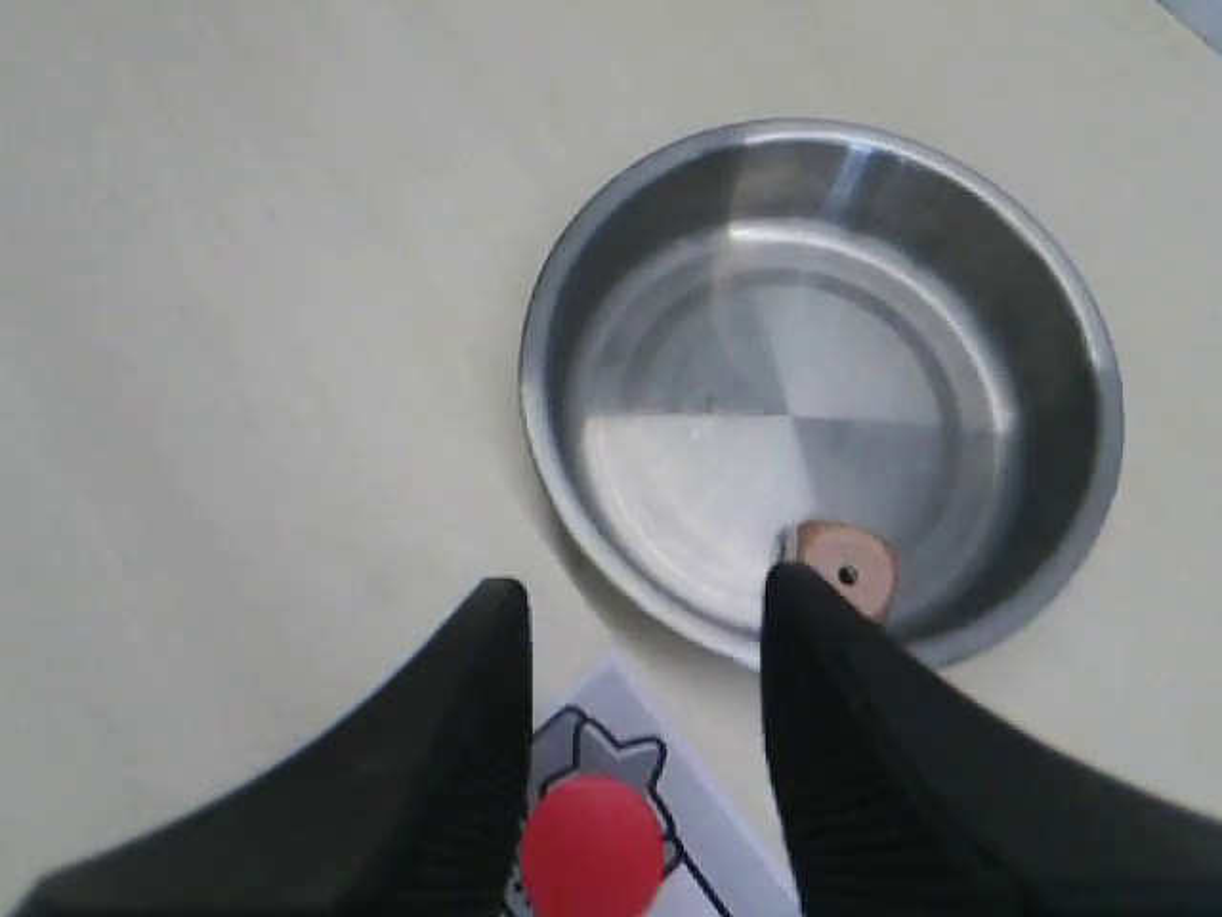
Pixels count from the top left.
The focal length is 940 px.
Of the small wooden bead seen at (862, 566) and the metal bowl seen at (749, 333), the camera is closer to the small wooden bead.
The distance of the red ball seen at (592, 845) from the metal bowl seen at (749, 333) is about 176 mm.
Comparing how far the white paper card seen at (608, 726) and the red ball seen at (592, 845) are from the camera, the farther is the white paper card.
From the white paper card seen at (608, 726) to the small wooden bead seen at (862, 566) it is 88 mm.
